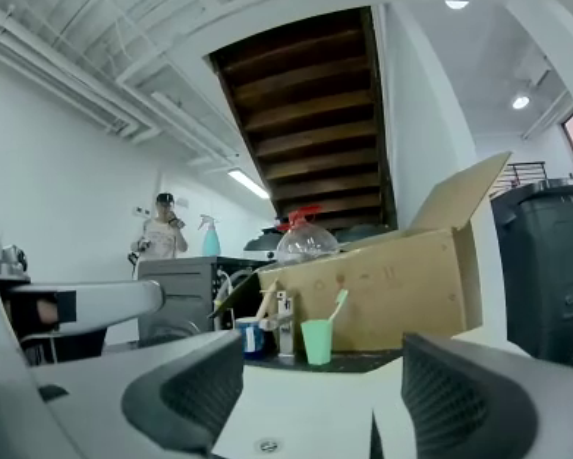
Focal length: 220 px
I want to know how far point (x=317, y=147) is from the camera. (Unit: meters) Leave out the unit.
1.984
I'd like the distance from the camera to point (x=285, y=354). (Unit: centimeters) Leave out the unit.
52.4
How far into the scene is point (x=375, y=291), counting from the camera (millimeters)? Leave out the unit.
499
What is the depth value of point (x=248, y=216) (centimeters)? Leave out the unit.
430.2
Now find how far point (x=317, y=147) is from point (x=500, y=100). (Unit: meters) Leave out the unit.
4.700
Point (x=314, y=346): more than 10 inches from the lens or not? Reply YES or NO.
YES
